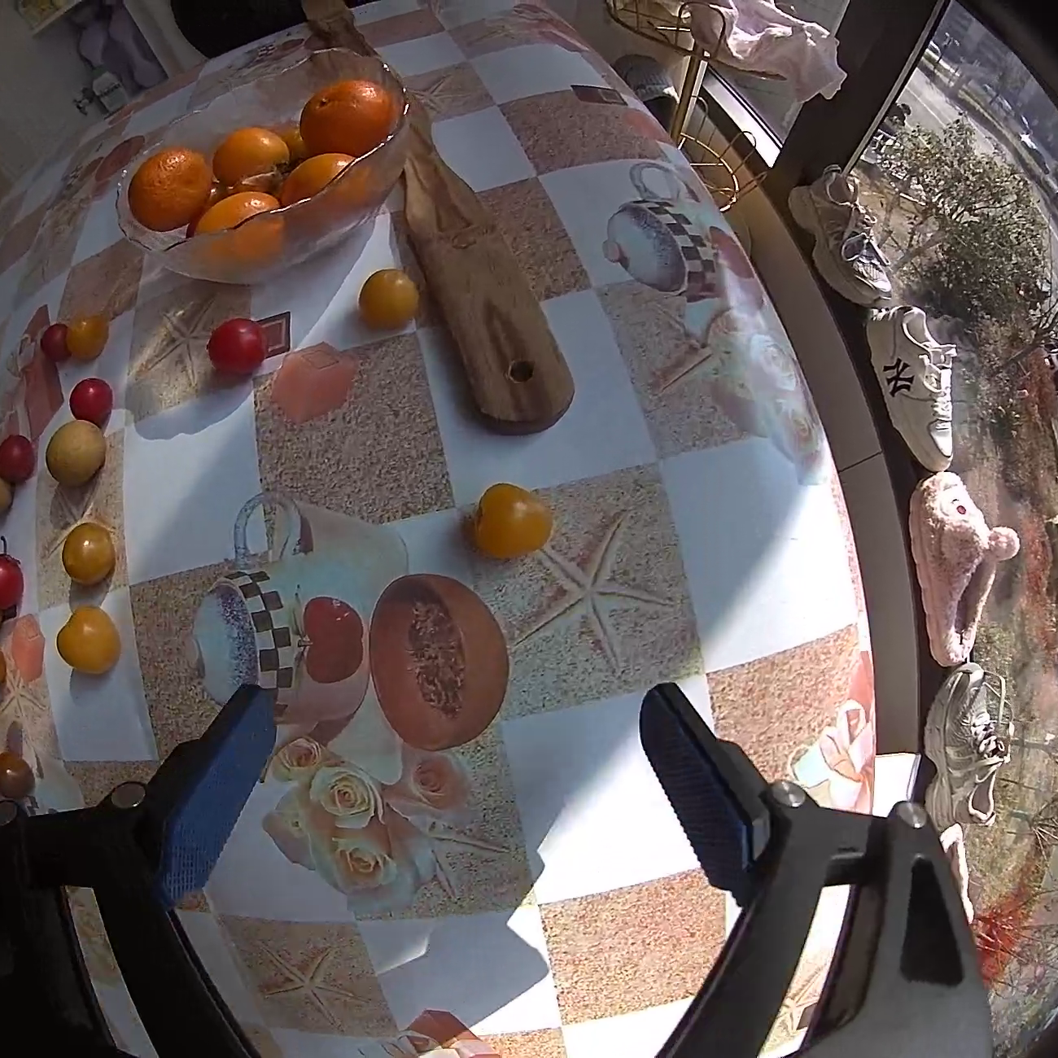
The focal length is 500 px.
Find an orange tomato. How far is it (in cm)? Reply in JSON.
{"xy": [511, 519], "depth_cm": 13.3}
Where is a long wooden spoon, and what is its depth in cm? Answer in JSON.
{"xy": [516, 369], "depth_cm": 14.8}
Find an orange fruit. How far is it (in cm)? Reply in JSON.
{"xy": [172, 185], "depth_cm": 12.8}
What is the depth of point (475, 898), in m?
0.14
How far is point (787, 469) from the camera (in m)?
0.13
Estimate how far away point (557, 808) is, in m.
0.14
